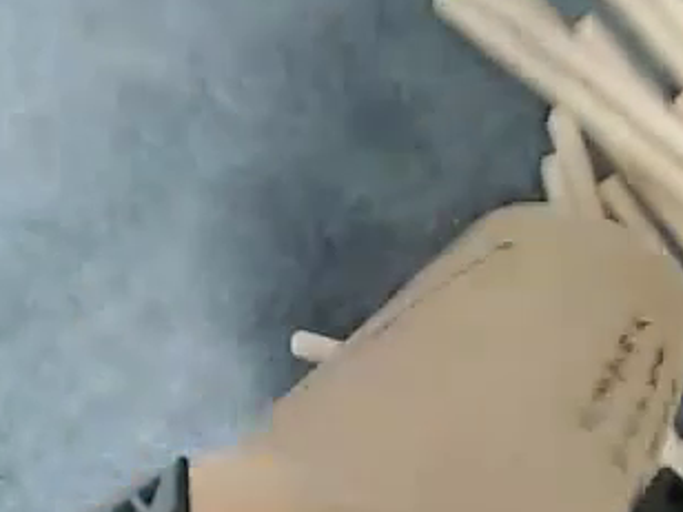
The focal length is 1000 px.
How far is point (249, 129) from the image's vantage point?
0.23 m

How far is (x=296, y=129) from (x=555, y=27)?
0.06 meters

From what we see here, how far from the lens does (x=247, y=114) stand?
0.23 m

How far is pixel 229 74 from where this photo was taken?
0.23 m

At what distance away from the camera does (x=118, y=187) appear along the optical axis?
233 mm

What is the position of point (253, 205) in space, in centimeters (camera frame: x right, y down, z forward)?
(-2.0, -1.2, 23.2)

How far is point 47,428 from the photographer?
239mm

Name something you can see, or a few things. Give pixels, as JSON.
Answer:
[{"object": "paper cup", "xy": [451, 462]}]

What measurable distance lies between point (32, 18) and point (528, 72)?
0.11 m

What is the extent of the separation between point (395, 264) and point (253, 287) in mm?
33

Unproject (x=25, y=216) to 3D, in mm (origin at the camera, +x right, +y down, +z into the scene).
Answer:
(-75, -10, 234)

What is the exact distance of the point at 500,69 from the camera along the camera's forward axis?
0.744ft

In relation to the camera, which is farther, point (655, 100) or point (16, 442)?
point (16, 442)

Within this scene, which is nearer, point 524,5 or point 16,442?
point 524,5

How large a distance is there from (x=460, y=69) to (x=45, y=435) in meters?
0.13

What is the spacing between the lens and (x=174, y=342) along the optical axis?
0.24 meters

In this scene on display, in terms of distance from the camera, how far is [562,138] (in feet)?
0.74
